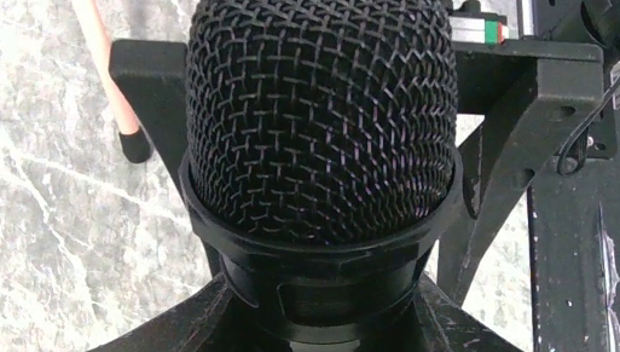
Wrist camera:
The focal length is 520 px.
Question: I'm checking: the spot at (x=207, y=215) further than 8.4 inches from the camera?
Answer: No

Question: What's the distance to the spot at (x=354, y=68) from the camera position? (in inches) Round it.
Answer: Roughly 3 inches.

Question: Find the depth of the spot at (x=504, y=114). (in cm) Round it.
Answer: I'd estimate 17 centimeters.

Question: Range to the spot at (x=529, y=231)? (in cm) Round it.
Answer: Estimated at 43 centimeters.

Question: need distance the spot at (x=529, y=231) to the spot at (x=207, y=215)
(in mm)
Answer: About 397 millimeters, straight-line.

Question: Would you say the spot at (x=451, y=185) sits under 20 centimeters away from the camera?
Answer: Yes

